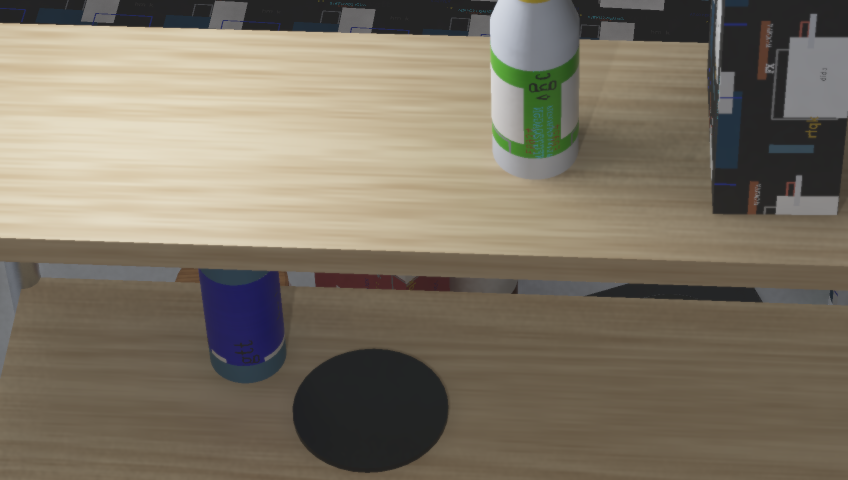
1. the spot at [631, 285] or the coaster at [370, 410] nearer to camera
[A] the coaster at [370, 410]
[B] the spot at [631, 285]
A
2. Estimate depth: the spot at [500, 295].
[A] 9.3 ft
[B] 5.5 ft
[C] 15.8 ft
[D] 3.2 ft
B
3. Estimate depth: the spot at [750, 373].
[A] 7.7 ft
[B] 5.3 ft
B
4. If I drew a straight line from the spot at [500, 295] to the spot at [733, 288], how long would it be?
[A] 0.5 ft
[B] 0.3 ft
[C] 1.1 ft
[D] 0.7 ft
C
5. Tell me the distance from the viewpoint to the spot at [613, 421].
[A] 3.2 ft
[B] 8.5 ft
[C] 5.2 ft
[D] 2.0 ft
C
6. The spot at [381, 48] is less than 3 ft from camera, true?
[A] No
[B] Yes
A
